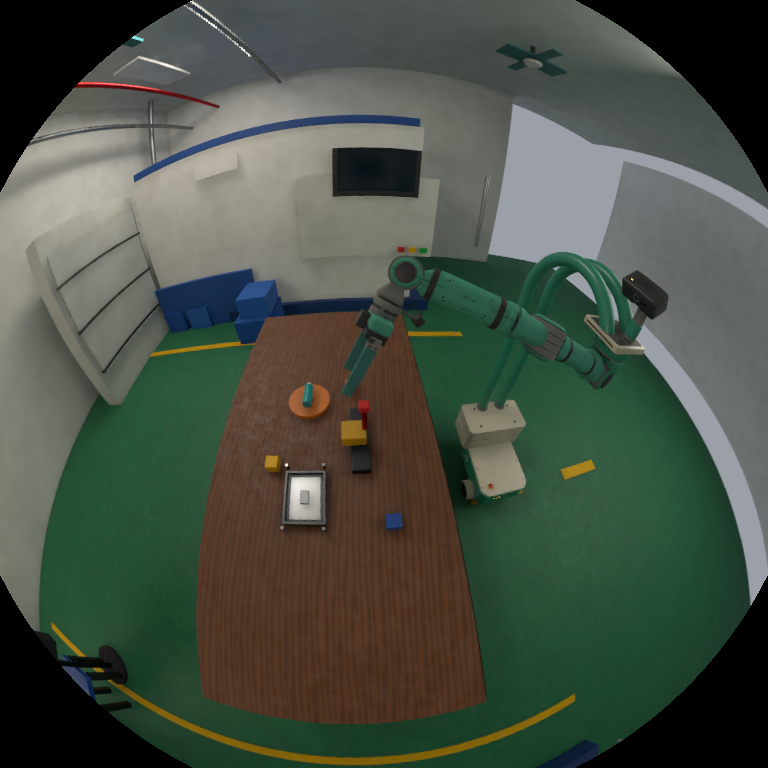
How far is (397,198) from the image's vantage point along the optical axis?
7.361ft

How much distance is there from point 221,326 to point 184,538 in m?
2.692

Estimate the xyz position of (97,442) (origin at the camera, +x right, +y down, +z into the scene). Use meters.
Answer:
(-3.241, 0.662, 1.556)

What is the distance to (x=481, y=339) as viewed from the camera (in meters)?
2.934

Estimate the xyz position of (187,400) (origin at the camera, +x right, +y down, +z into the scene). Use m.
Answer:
(-1.993, 0.167, 2.093)

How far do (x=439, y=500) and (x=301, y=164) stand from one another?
303.3cm

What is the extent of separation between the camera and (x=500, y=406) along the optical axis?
1651 mm

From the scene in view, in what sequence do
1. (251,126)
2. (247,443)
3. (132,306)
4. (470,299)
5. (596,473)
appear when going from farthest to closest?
(251,126) > (132,306) > (596,473) > (247,443) > (470,299)

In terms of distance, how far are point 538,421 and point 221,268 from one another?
154.89 inches

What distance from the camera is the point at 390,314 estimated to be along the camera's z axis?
1.739ft

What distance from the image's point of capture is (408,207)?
2.327 m

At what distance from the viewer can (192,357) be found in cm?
253.8

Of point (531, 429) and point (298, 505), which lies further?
point (531, 429)

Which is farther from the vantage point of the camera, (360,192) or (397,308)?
(360,192)

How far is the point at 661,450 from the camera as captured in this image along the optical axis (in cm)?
177.6

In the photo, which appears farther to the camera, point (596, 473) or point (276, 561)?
point (596, 473)

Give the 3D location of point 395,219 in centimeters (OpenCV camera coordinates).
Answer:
(12.5, -179.1, 242.2)

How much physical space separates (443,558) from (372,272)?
2.970 m

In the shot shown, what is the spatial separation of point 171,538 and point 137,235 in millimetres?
3527

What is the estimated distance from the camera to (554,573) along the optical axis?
1.178 metres

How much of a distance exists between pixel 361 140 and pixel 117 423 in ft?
13.130

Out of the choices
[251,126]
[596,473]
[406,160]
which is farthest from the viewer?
[251,126]

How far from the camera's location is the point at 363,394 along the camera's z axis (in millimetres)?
1142
